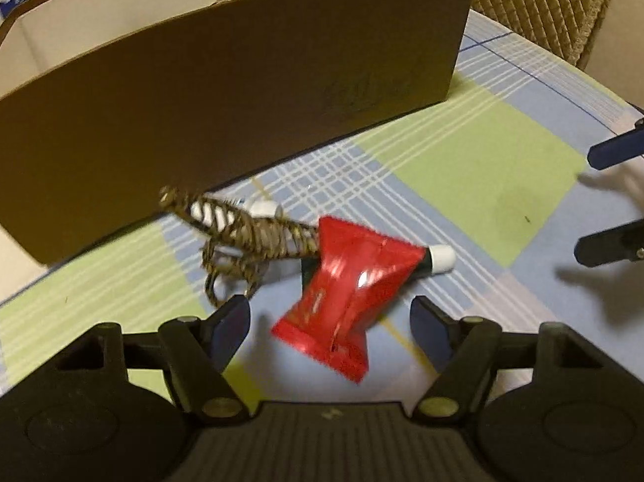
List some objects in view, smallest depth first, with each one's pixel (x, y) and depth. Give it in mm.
1. red candy packet: [361, 269], 154 mm
2. brown wire figurine: [240, 244], 157 mm

